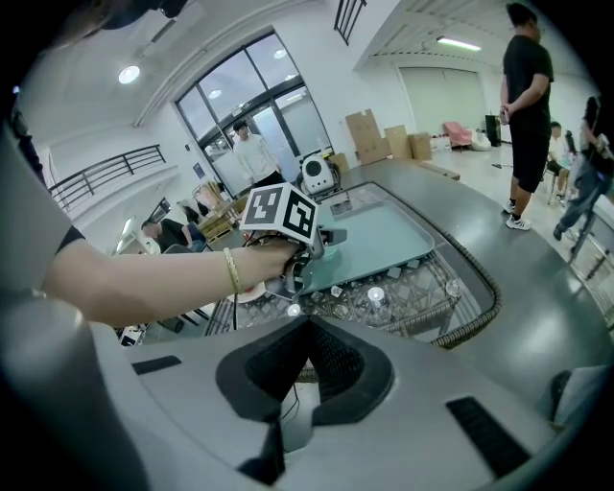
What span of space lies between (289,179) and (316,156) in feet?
9.131

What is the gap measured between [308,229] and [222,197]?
4.499m

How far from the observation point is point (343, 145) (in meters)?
3.138

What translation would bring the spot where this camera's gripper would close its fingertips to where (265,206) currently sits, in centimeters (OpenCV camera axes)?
(-4.7, -10.1, 6.9)

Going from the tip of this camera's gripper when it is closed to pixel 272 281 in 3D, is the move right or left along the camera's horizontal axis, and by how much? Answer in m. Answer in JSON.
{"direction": "left", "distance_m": 0.053}

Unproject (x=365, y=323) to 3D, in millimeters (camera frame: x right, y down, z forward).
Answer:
(90, 124, 203)

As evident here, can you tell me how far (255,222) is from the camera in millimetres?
174

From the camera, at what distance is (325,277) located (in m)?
0.289

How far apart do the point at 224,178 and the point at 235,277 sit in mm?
4860

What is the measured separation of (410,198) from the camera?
149.8cm

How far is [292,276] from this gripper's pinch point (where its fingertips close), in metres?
0.120

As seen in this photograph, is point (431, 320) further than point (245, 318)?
No

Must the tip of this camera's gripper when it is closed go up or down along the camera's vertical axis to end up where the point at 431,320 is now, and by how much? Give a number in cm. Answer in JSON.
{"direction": "down", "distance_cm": 5.8}

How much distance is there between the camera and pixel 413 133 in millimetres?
2570

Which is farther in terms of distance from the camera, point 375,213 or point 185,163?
point 185,163

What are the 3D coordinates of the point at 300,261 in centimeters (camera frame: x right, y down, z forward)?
(-1.2, 2.7, 23.2)

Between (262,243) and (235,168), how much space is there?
4587 millimetres

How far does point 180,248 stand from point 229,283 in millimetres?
1184

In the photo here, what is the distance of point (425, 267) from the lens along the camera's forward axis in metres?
0.226

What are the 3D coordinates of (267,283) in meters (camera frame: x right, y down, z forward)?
(-0.071, 0.067, 0.242)

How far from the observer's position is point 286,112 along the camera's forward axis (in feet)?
9.808

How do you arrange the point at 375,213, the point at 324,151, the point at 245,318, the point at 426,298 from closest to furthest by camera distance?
the point at 426,298 → the point at 245,318 → the point at 375,213 → the point at 324,151

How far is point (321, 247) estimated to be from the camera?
22.5cm

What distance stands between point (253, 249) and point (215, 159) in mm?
4969

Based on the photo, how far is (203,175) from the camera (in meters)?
3.512

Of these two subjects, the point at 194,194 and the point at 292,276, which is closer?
the point at 292,276

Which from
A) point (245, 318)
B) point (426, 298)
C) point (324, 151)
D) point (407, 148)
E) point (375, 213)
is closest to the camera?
point (426, 298)
